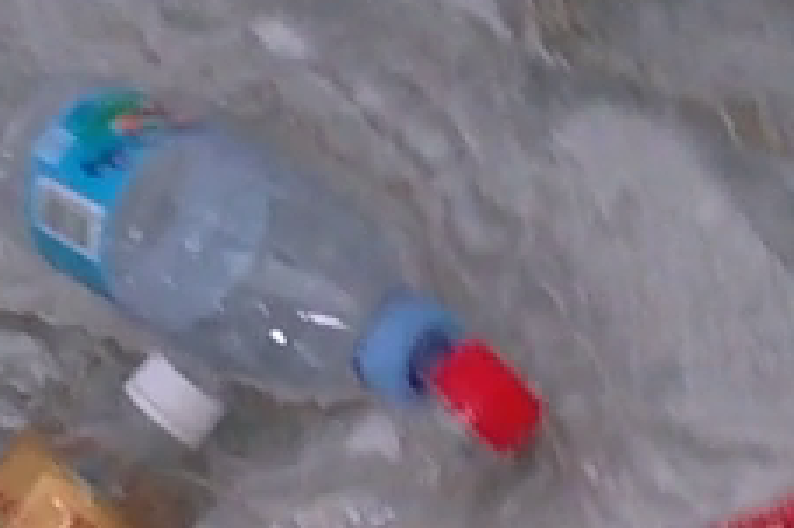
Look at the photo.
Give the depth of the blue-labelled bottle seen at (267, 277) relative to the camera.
427 mm
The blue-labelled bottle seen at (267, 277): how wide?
71 mm
